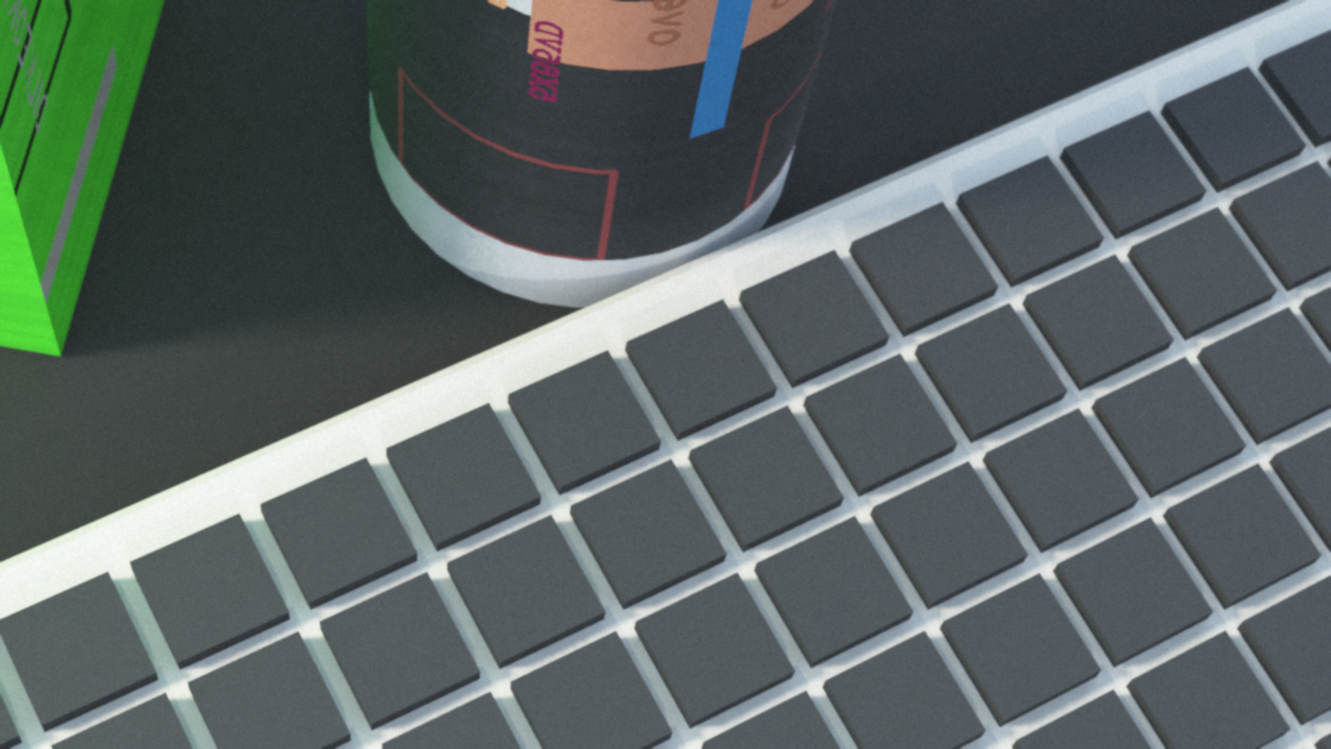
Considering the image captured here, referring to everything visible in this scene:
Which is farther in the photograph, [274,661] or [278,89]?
[278,89]

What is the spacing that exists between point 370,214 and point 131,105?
0.134ft

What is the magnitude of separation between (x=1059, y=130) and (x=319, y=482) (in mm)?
127

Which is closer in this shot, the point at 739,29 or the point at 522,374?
the point at 739,29

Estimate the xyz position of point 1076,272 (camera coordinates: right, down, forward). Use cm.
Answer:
(6.1, -1.5, 35.7)

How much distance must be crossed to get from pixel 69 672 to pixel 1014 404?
0.448ft

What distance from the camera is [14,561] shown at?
325mm

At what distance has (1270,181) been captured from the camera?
0.37 metres

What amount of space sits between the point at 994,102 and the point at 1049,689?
10.7 centimetres

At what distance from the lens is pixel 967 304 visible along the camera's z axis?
355 mm

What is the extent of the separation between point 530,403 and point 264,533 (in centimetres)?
4.1

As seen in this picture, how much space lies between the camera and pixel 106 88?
352 millimetres

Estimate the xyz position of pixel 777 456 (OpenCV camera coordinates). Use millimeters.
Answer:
(16, 12, 339)

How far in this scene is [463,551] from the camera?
331 mm

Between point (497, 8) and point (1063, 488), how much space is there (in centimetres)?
10.7

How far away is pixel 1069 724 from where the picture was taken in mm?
326

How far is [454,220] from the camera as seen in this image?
35.4 cm

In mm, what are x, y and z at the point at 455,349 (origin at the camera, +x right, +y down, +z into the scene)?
(-31, -4, 360)

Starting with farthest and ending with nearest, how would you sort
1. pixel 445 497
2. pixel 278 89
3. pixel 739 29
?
1. pixel 278 89
2. pixel 445 497
3. pixel 739 29

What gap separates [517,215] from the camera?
34.4cm

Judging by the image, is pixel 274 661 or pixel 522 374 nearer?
pixel 274 661

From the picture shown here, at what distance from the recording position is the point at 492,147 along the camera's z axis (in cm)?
33.0

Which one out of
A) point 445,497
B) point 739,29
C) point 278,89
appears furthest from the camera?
point 278,89
